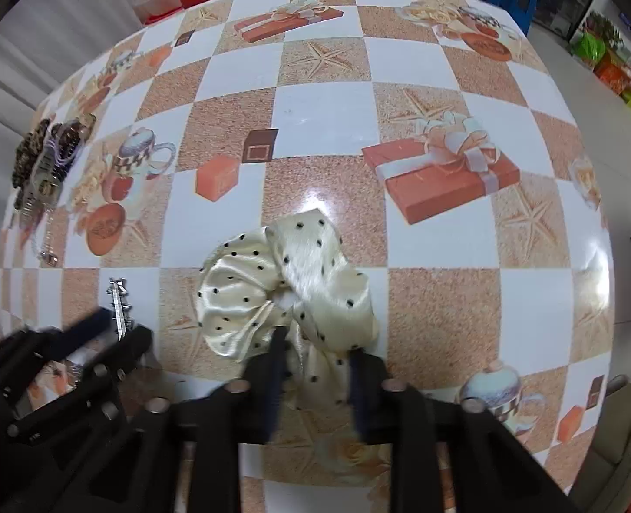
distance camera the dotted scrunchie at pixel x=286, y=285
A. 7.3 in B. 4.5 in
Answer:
B
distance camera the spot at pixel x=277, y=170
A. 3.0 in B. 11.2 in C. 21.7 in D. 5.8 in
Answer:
D
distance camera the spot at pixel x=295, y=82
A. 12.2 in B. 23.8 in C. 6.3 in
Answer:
C
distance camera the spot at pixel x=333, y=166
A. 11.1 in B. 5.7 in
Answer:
B
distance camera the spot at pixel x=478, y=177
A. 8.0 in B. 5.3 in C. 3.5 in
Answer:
B
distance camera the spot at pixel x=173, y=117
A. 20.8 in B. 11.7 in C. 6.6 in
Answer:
C
